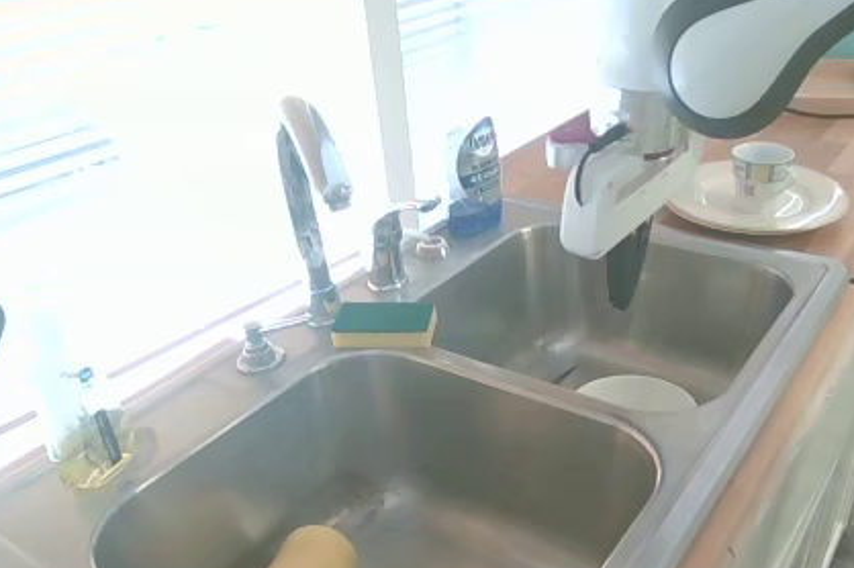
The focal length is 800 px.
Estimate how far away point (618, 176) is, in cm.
63.9
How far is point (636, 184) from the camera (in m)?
0.682
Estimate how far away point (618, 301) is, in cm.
78.2
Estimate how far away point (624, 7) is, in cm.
59.4
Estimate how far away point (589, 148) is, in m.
0.618
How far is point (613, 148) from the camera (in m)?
0.648
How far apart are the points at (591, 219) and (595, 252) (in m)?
0.030
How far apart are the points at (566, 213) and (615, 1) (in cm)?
16.1
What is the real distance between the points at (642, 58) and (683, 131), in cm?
7.3
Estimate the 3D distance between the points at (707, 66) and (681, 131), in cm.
15.0
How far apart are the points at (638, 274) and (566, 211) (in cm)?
14.8
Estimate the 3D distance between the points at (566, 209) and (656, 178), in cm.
10.8
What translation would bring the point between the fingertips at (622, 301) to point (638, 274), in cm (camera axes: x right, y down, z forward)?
1.3, -2.4, -2.0
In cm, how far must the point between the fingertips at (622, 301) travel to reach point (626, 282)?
3.5
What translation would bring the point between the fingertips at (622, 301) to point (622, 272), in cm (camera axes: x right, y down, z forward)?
-0.4, -2.4, -3.7
